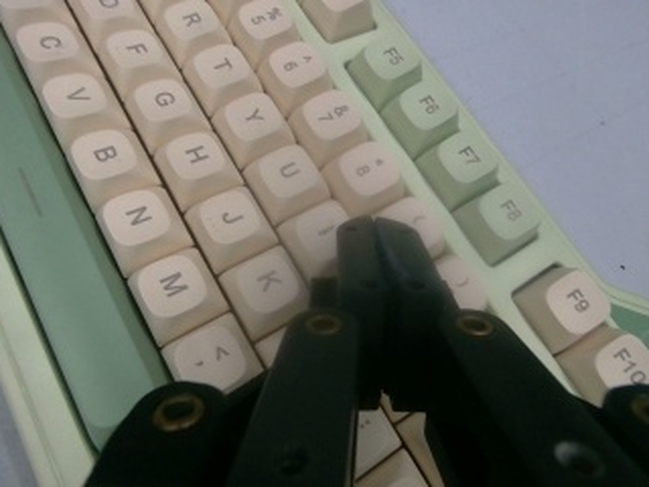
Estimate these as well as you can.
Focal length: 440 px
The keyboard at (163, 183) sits 12 cm from the camera.
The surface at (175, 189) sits 11 cm from the camera.
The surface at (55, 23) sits 12 cm from the camera.
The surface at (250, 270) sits 10 cm from the camera.
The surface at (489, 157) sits 12 cm from the camera.
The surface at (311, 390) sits 6 cm from the camera.
